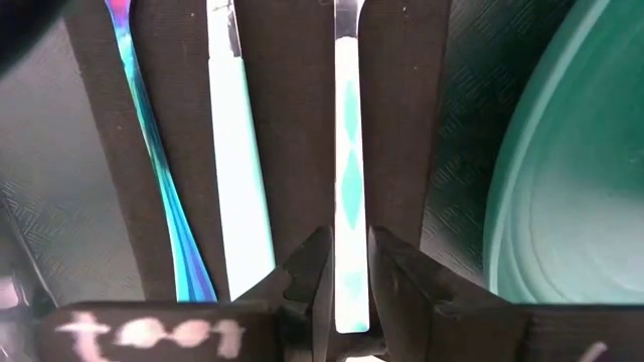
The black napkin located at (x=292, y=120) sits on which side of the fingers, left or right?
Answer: left
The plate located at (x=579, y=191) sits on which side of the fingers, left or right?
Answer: right
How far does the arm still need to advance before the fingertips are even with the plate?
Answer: 3.0 centimetres
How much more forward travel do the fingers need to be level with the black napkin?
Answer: 2.3 centimetres
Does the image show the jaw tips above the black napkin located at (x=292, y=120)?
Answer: no
